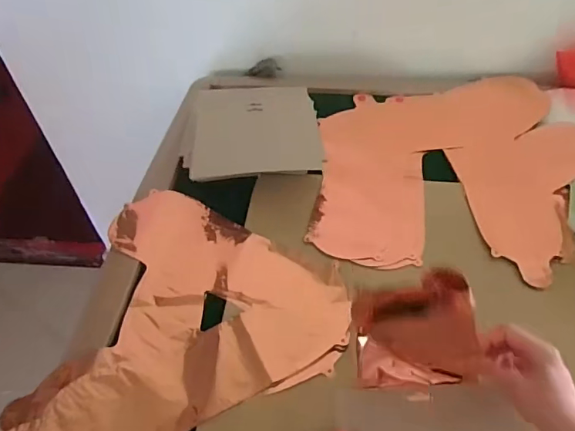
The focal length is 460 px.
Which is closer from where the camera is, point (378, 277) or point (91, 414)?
point (91, 414)

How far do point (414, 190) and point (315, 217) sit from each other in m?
0.163

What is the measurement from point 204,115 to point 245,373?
1.375 ft

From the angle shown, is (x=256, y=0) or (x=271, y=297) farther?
(x=256, y=0)

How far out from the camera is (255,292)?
0.621 metres

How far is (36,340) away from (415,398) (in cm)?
113.1

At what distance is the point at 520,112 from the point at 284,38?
46.1cm

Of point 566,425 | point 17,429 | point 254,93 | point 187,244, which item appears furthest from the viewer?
point 254,93

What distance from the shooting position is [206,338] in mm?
586

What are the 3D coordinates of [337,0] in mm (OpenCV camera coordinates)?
(92, -391, 887)

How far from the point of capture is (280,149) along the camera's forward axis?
2.521 feet

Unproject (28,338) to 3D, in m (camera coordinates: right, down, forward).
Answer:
(-0.709, 0.336, 1.248)

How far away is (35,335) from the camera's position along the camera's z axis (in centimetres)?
125.4

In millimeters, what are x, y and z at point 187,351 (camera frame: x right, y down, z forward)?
(-126, 172, 573)

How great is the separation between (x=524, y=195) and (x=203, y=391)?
0.568 metres

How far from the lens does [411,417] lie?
502 mm

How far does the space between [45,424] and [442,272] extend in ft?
1.520

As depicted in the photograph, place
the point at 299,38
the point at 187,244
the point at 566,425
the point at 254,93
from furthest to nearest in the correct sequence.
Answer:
the point at 299,38
the point at 254,93
the point at 187,244
the point at 566,425

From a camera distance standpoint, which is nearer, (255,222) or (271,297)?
(271,297)

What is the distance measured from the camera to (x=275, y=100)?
0.791 meters

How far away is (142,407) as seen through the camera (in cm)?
53.1

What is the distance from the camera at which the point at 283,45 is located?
941 mm

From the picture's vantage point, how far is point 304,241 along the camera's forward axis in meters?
0.675
